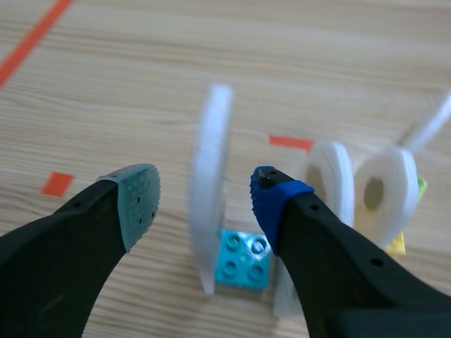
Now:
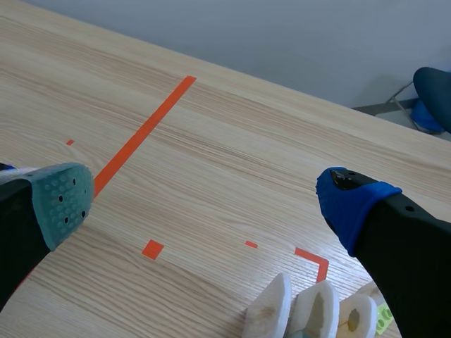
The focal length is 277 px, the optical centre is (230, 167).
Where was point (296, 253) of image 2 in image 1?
[271, 142]
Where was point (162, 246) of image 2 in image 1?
[71, 177]
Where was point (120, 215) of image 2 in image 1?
[2, 151]
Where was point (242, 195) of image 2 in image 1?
[182, 88]
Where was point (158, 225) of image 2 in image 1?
[63, 151]
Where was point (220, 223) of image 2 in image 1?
[155, 129]
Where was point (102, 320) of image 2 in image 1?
out of view
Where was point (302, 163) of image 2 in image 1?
[259, 37]
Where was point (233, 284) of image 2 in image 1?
[186, 202]
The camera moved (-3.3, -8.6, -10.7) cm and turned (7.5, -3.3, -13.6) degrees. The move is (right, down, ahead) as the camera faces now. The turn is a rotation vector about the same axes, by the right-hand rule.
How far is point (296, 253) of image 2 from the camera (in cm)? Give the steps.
Match in image 1: (271, 142)
Lens distortion: small
Without the rotation = (271, 142) rotated by (-7.5, 3.3, 13.6) degrees = (288, 190)
Disparity in y = 190 − 253 = -63 px
Pixels from centre = 190 − 167 = 23 px
Depth = (focal length × move down − pixels from centre × move ahead) ÷ disparity = (277 × (-8.6) − 23 × (-10.7)) ÷ (-63) = (-2382.2 − (-246.1)) ÷ (-63) = -2136.1 ÷ (-63) = 33.9 cm
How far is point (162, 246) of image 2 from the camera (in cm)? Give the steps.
Match in image 1: (71, 177)
Lens distortion: small
Without the rotation = (71, 177) rotated by (-7.5, 3.3, 13.6) degrees = (89, 177)
Disparity in x = 89 − 162 = -73 px
Pixels from centre = 89 − 230 = -141 px
Depth = (focal length × move right − pixels from centre × move ahead) ÷ disparity = (277 × (-3.3) − (-141) × (-10.7)) ÷ (-73) = (-914.1 − 1508.7) ÷ (-73) = -2422.8 ÷ (-73) = 33.2 cm
